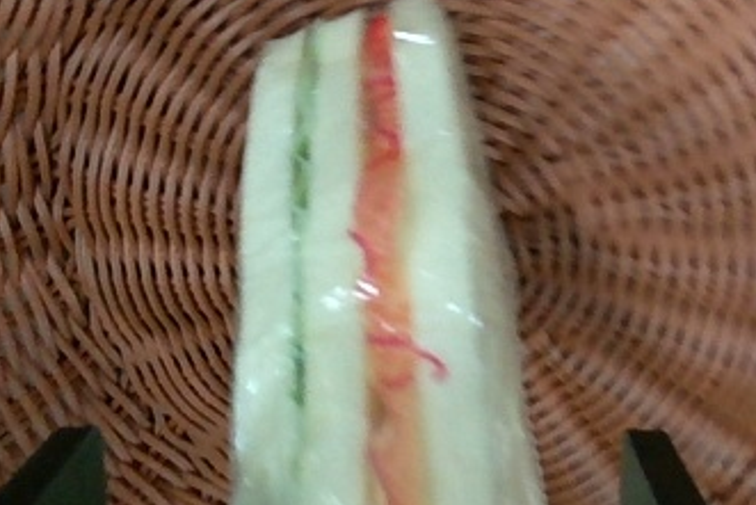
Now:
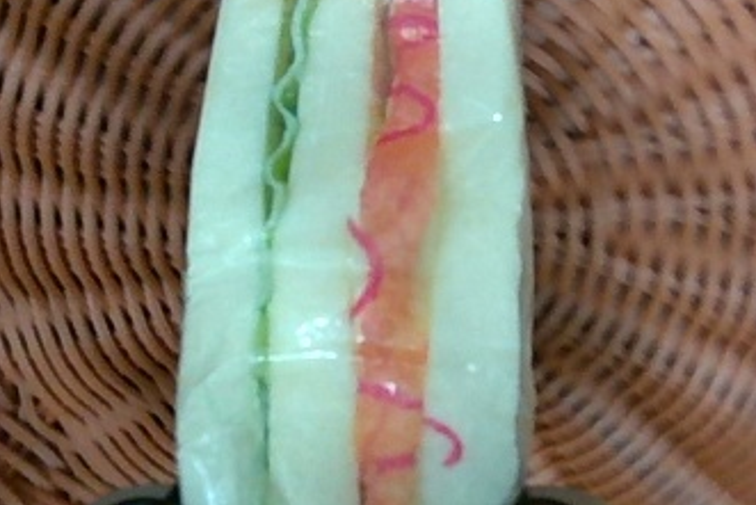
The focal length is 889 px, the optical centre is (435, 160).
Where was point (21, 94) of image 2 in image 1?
[131, 178]
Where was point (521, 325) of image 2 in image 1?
[499, 305]
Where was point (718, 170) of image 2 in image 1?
[674, 173]
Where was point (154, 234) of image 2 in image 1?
hidden
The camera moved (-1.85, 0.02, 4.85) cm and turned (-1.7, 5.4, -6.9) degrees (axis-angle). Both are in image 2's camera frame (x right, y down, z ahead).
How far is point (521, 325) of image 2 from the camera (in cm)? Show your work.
Match in image 1: (499, 305)
Lens distortion: small
Corrected for the turn = (499, 305) rotated by (1.7, -5.4, 6.9) degrees = (399, 279)
Disparity in x = 399 - 521 = -122 px
Pixels from centre = 399 - 435 = -36 px
Depth = (focal length · move right - pixels from centre · move ahead) / disparity = (889 · (-1.85) - (-36) · 4.85) / (-122) = (-1644.65 - (-174.6)) / (-122) = -1470.05 / (-122) = 12.0 cm
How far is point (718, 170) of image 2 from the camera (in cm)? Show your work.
Match in image 1: (674, 173)
Lens distortion: small
Corrected for the turn = (674, 173) rotated by (1.7, -5.4, 6.9) degrees = (585, 170)
Disparity in x = 585 - 718 = -133 px
Pixels from centre = 585 - 435 = 150 px
Depth = (focal length · move right - pixels from centre · move ahead) / disparity = (889 · (-1.85) - 150 · 4.85) / (-133) = (-1644.65 - 727.5) / (-133) = -2372.15 / (-133) = 17.8 cm
